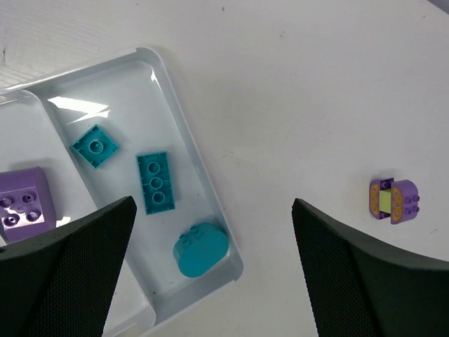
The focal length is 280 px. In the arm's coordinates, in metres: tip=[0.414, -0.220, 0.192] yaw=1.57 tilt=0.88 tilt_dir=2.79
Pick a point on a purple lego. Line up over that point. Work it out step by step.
Purple lego: at (27, 208)
Spot straight below the gripper: (164, 176)
Error right in the picture: about -0.120 m
Error up in the picture: about -0.022 m
Picture right, in the arm's axes = (cos(yaw), sin(yaw)) = (cos(1.57), sin(1.57)) = (0.001, 1.000)
Picture up, in the arm's axes = (-sin(yaw), cos(yaw)) = (-1.000, 0.001)
Move = error right * picture right + error up * picture up = -0.120 * (0.001, 1.000) + (-0.022) * (-1.000, 0.001) = (0.022, -0.120) m
Target = tip + move = (0.414, -0.220) + (0.022, -0.120) = (0.436, -0.340) m
Distance to move = sqrt(0.022^2 + (-0.120)^2) = 0.122 m
Lined up to begin with (within 0.02 m)? 0.122 >= 0.02, so no
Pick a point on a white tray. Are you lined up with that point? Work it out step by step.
White tray: at (122, 93)
Spot straight below the gripper: (164, 176)
Error right in the picture: about -0.040 m
Error up in the picture: about 0.088 m
Picture right, in the arm's axes = (cos(yaw), sin(yaw)) = (cos(1.57), sin(1.57)) = (0.001, 1.000)
Picture up, in the arm's axes = (-sin(yaw), cos(yaw)) = (-1.000, 0.001)
Move = error right * picture right + error up * picture up = -0.040 * (0.001, 1.000) + 0.088 * (-1.000, 0.001) = (-0.088, -0.040) m
Target = tip + move = (0.414, -0.220) + (-0.088, -0.040) = (0.326, -0.260) m
Distance to move = sqrt((-0.088)^2 + (-0.040)^2) = 0.097 m
Lined up (within 0.02 m)? 0.097 >= 0.02, so no
